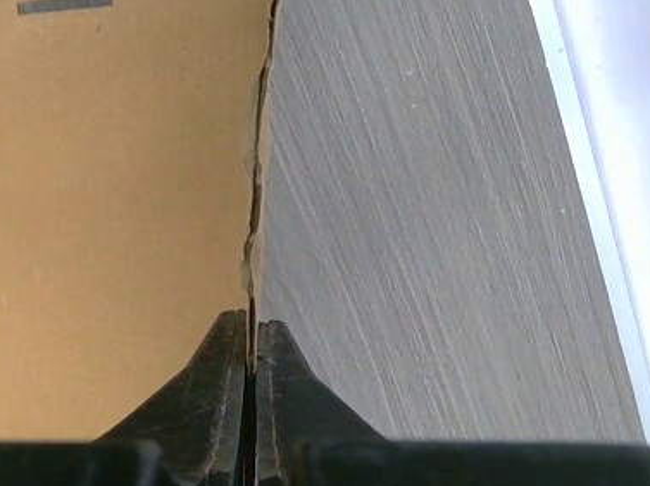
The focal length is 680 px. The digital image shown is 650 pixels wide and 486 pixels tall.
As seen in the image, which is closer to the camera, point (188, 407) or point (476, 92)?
point (188, 407)

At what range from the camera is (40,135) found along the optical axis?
0.975 feet

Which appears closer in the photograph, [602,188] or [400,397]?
[400,397]

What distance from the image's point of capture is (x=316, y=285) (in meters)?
0.42

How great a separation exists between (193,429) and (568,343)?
0.48 metres

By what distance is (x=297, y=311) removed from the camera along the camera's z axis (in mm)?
417

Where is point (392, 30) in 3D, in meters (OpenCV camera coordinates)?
(0.041, -0.132, 0.424)

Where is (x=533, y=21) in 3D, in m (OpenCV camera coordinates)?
(0.141, -0.150, 0.472)

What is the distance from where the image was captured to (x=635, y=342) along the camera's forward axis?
0.55 metres

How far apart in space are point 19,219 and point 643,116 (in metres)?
0.41

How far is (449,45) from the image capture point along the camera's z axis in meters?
0.44

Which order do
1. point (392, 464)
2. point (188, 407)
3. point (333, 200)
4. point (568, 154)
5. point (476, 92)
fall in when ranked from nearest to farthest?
point (392, 464) < point (188, 407) < point (333, 200) < point (476, 92) < point (568, 154)

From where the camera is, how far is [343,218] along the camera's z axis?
0.42 m

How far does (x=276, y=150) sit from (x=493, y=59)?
0.550 feet

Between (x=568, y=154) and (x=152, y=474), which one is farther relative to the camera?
(x=568, y=154)

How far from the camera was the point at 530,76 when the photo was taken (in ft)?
1.56

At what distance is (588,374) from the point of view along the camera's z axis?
0.53 metres

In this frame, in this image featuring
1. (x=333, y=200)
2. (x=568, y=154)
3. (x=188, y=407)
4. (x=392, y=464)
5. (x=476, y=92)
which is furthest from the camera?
(x=568, y=154)

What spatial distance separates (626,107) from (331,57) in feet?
0.72

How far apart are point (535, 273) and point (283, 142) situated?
8.43 inches

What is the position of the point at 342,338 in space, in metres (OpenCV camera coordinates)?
(0.010, 0.061, 0.433)

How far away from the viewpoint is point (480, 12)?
452 mm

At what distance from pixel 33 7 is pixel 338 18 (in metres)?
0.18
